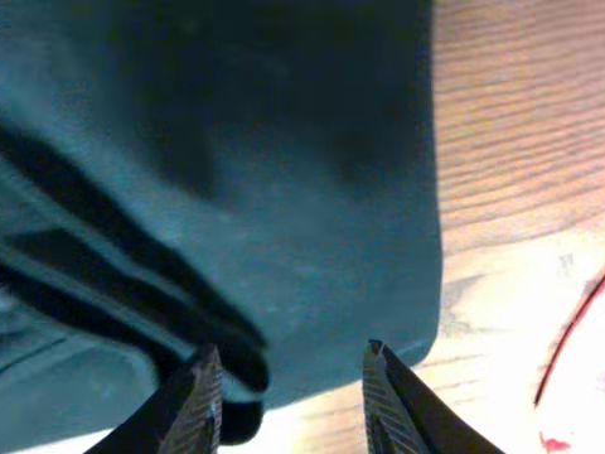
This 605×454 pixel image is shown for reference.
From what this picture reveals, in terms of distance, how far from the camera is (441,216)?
0.19 m

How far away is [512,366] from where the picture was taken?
9.92 inches

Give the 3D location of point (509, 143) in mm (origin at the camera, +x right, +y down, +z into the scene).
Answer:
(94, -38, 187)

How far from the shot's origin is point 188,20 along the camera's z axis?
0.14m

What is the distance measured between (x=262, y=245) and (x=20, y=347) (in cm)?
10.8

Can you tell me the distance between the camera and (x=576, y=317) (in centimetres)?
24.8

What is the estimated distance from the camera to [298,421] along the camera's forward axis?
224mm

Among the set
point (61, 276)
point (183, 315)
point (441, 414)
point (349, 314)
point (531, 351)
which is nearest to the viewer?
point (441, 414)

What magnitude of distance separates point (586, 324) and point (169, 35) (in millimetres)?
266

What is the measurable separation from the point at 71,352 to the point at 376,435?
142 millimetres

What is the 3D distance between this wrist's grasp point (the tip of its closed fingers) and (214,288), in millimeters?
90

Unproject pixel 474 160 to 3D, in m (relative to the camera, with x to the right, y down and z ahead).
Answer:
(0.077, -0.030, 0.186)

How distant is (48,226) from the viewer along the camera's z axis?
150 mm

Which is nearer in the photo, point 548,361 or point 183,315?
point 183,315

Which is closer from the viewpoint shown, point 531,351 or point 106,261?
point 106,261

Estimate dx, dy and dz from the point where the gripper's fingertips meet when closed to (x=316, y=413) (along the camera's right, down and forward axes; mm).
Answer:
(11, 68, 130)

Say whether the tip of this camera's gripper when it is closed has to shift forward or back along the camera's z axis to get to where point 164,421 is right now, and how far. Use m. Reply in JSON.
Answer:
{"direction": "back", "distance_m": 0.035}

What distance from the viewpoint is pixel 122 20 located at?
5.11 inches

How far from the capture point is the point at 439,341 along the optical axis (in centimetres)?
22.8

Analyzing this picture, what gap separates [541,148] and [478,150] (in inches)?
1.34

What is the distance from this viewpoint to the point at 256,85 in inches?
5.85

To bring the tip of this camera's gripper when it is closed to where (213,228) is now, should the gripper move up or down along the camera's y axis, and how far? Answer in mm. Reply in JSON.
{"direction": "up", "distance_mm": 34}

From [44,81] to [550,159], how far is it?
214 mm

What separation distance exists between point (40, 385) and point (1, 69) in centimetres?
12.9

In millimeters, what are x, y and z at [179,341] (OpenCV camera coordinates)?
(-54, 50, 179)

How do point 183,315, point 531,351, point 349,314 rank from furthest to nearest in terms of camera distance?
point 531,351
point 349,314
point 183,315

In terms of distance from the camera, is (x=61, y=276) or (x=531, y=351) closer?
(x=61, y=276)
